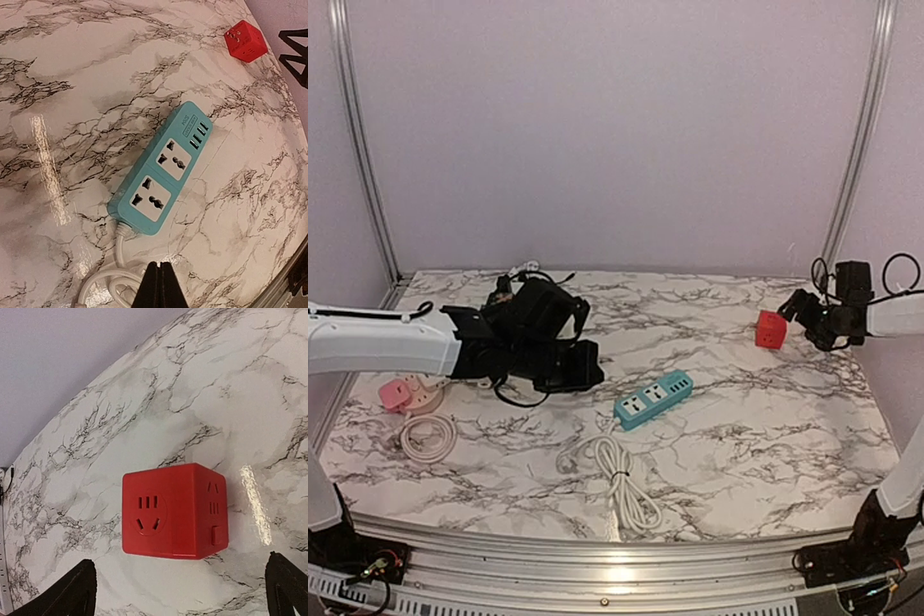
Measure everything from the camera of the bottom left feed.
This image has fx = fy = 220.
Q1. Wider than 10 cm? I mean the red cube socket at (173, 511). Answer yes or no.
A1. No.

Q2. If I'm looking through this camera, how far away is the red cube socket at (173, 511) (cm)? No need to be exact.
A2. About 13 cm.

